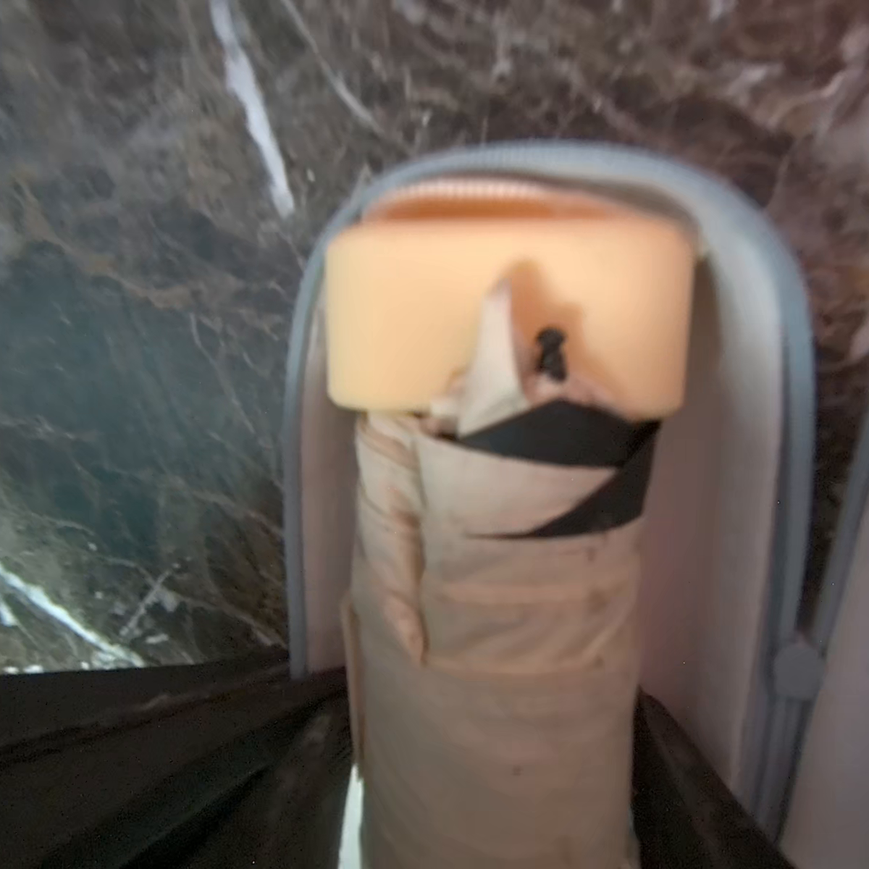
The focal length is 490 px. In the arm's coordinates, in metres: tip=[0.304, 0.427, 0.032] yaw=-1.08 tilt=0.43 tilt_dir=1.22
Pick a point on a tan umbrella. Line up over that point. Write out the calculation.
Tan umbrella: at (493, 602)
Going straight down, the gripper lands at: (504, 681)
Offset right in the picture ≈ 0.009 m (measured in the arm's xy plane; from this camera angle, the point appears left of the landing spot)
Offset up in the picture ≈ 0.036 m
Picture right, in the arm's axes = (cos(yaw), sin(yaw)) = (cos(-1.08), sin(-1.08)) = (0.471, -0.882)
Picture up, in the arm's axes = (-sin(yaw), cos(yaw)) = (0.882, 0.471)
Move = offset right · picture right + offset up · picture up = 0.009 · (0.471, -0.882) + 0.036 · (0.882, 0.471) = (0.036, 0.009) m
Target = tip + move = (0.304, 0.427) + (0.036, 0.009) = (0.340, 0.436) m
Length of the move = √(0.036² + 0.009²) = 0.037 m
Lined up to begin with (within 0.02 m)? 0.037 ≥ 0.02, so no
